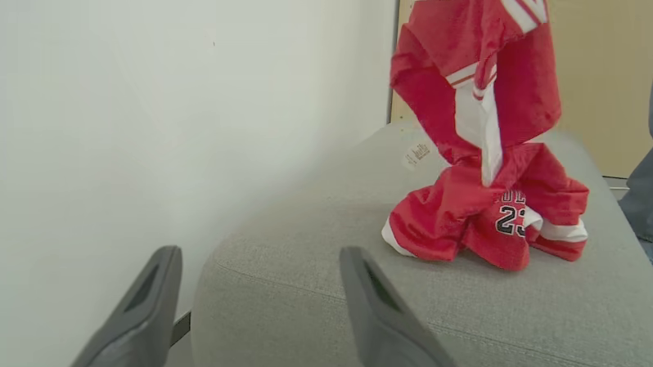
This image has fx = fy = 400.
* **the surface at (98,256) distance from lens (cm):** 62.2
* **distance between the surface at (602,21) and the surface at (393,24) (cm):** 83.1
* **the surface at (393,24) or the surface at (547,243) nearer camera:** surface at (547,243)
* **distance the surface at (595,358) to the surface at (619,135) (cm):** 184.3
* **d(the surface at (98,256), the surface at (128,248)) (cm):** 6.3
